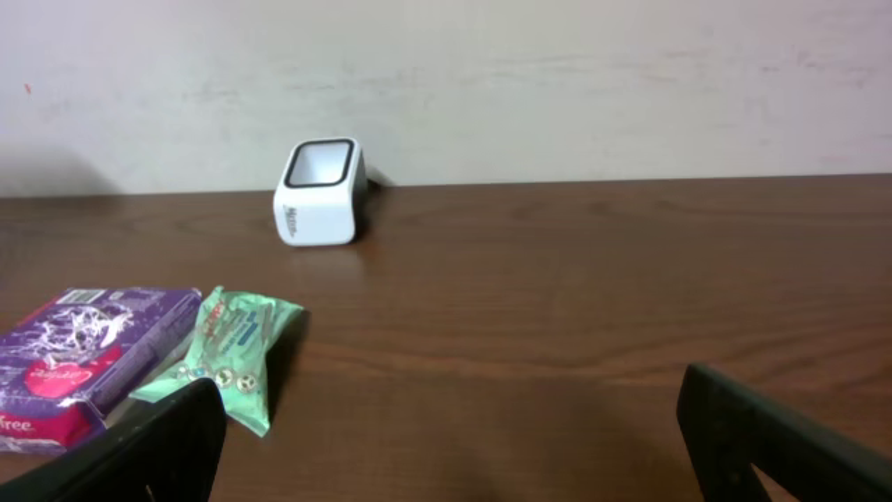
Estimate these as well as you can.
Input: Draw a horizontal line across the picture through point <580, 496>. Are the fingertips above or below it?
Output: The fingertips appear above point <580, 496> in the picture.
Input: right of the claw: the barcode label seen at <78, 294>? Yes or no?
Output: No.
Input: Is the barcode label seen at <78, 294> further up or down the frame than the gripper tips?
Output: In the frame, the barcode label seen at <78, 294> appears further up.
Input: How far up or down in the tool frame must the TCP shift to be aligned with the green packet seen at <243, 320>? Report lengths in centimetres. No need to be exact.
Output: Go 12cm down.
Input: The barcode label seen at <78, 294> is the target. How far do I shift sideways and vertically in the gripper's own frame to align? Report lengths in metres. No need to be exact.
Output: It's 0.29m left and 0.11m down.
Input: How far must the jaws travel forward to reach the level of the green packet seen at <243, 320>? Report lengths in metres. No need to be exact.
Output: The green packet seen at <243, 320> is 0.22m ahead.
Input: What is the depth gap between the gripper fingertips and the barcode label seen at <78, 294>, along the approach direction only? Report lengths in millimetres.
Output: 231mm ahead.
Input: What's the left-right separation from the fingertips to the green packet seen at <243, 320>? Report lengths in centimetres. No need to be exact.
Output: 15cm left or so.
